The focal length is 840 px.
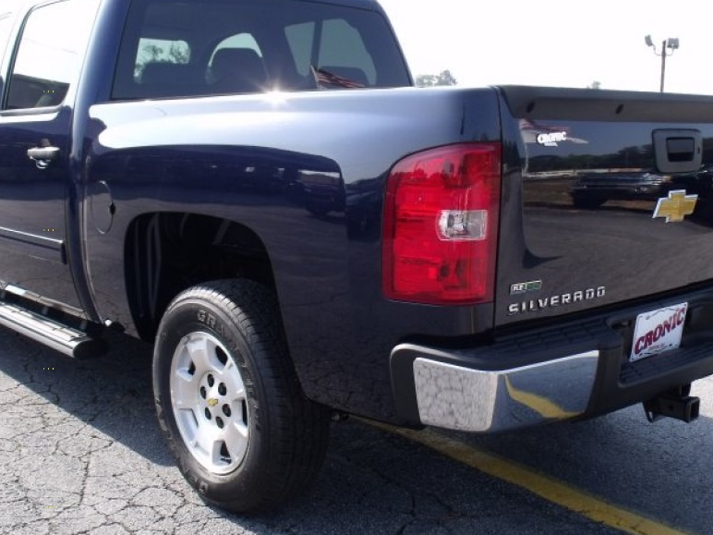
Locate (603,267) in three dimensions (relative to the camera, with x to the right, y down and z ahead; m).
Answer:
(0.78, 0.00, 2.66)

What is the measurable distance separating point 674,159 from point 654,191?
0.50 ft

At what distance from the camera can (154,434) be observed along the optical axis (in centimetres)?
371

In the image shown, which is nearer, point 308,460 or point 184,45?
point 308,460

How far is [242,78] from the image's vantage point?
152 inches

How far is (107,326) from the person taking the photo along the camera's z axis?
359 centimetres

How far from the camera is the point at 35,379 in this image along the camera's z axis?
14.5ft

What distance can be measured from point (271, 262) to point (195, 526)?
0.99 meters

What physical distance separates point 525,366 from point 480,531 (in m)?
0.90

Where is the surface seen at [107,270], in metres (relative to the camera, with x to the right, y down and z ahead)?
(-1.00, 0.01, 3.34)

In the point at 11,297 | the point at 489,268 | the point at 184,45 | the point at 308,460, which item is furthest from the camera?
the point at 11,297

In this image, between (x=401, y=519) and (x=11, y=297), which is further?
(x=11, y=297)

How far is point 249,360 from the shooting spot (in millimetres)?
2740

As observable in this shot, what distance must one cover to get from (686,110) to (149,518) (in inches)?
90.9

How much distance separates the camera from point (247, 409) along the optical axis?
2821 millimetres

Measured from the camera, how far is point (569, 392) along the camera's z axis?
2.44m

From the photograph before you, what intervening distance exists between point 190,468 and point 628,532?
5.19 ft

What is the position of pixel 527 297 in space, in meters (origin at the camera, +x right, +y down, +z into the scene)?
(0.50, 0.09, 2.47)

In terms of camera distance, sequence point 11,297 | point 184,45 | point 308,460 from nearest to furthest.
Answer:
point 308,460 < point 184,45 < point 11,297

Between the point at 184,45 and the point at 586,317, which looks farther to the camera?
the point at 184,45

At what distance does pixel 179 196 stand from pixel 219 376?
65 cm

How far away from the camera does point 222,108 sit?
9.47ft

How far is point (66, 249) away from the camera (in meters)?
3.53
